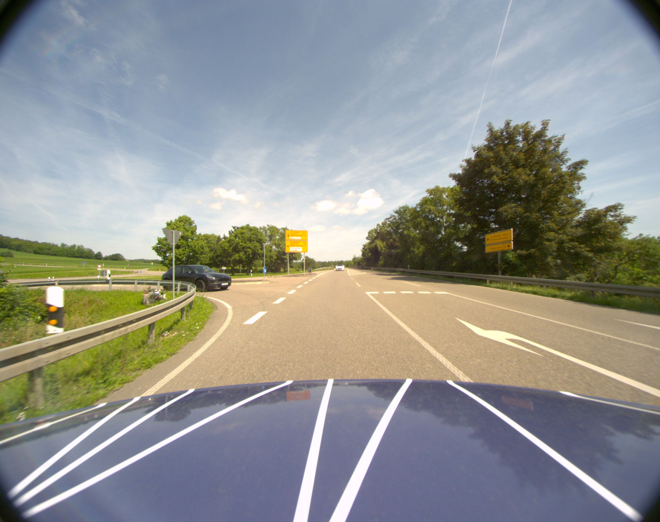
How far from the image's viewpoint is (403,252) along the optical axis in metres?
40.2

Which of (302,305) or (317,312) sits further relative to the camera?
(302,305)

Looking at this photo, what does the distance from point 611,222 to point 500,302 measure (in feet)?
34.4

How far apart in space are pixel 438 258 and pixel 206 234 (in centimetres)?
5988

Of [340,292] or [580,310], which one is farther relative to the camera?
[340,292]

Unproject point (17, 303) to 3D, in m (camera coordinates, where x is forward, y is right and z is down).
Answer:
(7.56, -10.24, 1.30)

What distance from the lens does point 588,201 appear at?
13.6m

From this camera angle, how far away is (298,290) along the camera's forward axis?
14.1 m

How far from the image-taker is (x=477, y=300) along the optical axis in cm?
955

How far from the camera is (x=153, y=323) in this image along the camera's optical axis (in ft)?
15.0

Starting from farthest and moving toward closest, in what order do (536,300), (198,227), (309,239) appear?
1. (198,227)
2. (309,239)
3. (536,300)

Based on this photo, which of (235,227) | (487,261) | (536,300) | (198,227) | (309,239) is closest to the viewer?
(536,300)

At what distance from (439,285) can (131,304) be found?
17.6 metres

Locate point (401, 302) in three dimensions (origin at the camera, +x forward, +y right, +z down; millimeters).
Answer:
(9132, 2773, 1527)

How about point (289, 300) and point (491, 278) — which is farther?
point (491, 278)

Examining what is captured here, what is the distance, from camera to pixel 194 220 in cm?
5057

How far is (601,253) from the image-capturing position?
13233 mm

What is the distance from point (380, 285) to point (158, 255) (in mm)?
47915

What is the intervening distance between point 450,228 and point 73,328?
27404 mm

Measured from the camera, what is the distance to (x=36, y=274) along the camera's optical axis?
50713 millimetres

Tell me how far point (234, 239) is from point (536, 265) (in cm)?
4454

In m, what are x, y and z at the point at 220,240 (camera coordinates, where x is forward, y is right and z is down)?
(56.90, -27.15, -5.54)

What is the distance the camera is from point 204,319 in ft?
23.0
